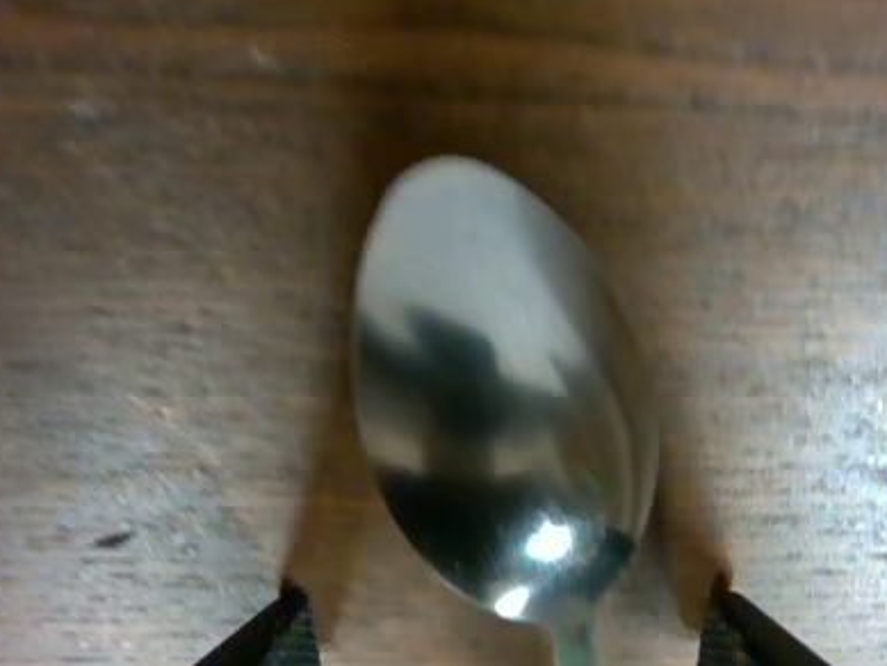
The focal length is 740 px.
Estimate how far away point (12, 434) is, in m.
0.079
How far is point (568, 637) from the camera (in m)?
0.095
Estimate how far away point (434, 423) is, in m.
0.066
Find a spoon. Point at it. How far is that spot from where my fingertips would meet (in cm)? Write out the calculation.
Where the fingertips would meet: at (507, 633), depth ≈ 9.5 cm
Spoon: at (505, 413), depth ≈ 6.6 cm
Forward = object depth - fingertip depth = 6.6 - 9.5 = -2.9 cm
Right of the fingertips ≈ 0.0 cm
Down from the fingertips ≈ -3.0 cm
Total distance = √(forward² + right² + down²) = √((-2.9)² + 0.0² + (-3.0)²) = 4.2 cm
